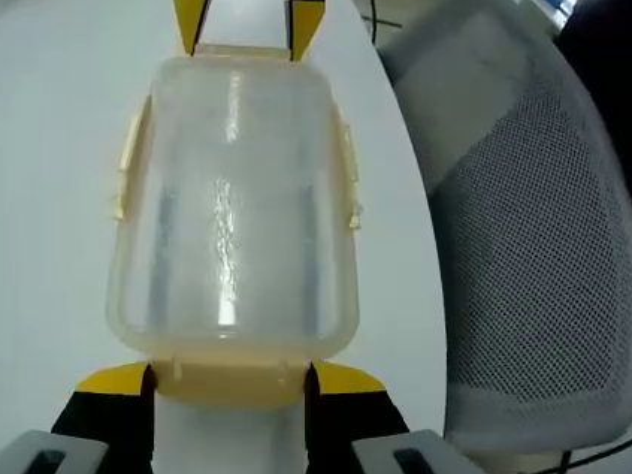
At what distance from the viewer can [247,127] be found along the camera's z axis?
200 millimetres

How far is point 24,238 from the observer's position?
0.17m

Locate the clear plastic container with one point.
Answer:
(230, 214)

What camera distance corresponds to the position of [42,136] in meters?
0.20

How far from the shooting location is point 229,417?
0.18 meters

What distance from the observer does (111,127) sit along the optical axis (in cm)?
22.4

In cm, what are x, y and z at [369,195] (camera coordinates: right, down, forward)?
(4.6, -3.4, 26.3)

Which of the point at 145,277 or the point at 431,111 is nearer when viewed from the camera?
the point at 145,277

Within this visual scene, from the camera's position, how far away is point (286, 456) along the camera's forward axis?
0.18m

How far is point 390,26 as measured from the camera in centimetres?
182.4

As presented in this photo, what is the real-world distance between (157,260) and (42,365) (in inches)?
5.03

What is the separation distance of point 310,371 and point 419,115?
32.2 centimetres

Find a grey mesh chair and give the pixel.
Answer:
[538,229]

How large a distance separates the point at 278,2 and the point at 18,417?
546mm

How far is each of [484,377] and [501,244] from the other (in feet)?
0.37

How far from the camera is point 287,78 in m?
0.21

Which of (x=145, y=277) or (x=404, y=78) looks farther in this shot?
(x=404, y=78)

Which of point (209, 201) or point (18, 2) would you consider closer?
point (209, 201)

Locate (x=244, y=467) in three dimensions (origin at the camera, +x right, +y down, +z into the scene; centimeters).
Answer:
(-3.7, 15.5, 16.8)
